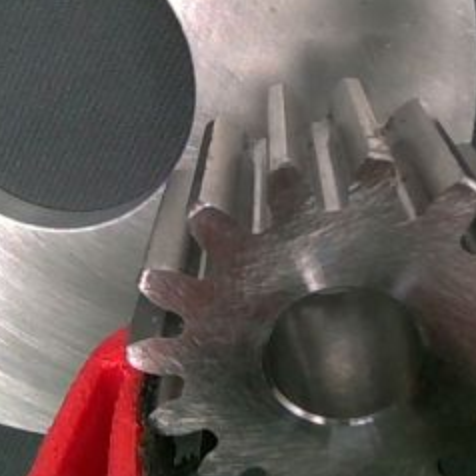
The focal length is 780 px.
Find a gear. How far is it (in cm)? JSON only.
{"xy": [341, 353], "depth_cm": 7.4}
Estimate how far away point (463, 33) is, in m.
0.12
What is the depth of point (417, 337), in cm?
7.3
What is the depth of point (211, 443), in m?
0.08
